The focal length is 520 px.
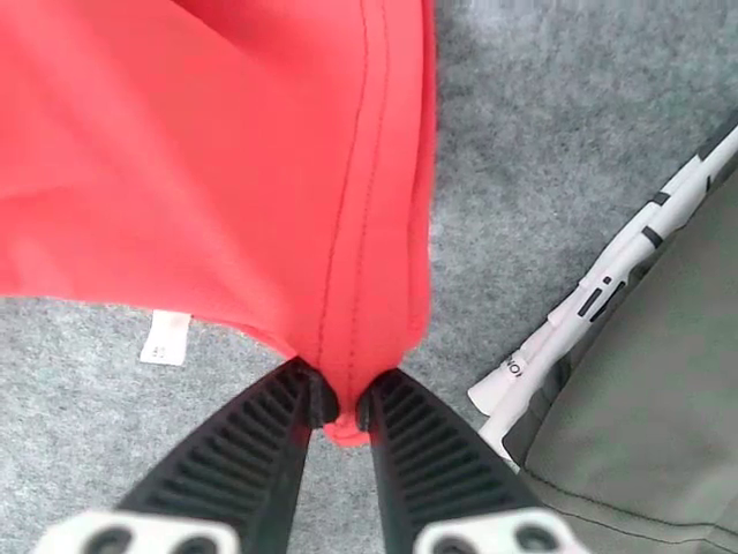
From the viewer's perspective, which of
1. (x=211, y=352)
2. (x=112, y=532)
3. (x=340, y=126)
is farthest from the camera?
(x=211, y=352)

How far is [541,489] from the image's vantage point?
17.7cm

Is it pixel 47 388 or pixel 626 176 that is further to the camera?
pixel 47 388

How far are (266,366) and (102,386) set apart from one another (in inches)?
2.87

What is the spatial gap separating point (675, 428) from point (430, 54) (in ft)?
0.492

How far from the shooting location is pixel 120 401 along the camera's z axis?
229mm

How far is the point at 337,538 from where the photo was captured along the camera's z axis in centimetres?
26.0

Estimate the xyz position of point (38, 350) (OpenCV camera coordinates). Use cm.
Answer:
(-14.3, 3.0, 21.9)

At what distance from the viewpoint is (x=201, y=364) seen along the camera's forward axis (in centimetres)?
22.1

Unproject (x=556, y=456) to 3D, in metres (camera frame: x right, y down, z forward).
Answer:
(0.060, 0.061, 0.177)

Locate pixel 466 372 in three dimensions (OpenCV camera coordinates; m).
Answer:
(0.037, 0.040, 0.221)

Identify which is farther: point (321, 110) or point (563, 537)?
point (321, 110)

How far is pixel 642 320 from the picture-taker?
168 mm

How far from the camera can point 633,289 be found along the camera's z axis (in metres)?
0.171

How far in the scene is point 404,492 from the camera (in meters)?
0.087

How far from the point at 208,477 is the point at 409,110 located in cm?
10.9

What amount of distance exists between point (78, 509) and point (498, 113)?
265 mm

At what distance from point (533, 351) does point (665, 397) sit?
1.84 inches

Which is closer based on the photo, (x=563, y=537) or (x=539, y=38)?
(x=563, y=537)

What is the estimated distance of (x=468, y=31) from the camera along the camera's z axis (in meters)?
0.168

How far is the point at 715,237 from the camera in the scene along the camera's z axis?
0.520 ft

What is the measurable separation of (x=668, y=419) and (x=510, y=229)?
8.5 centimetres

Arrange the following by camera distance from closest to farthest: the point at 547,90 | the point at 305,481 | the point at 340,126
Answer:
the point at 340,126 → the point at 547,90 → the point at 305,481
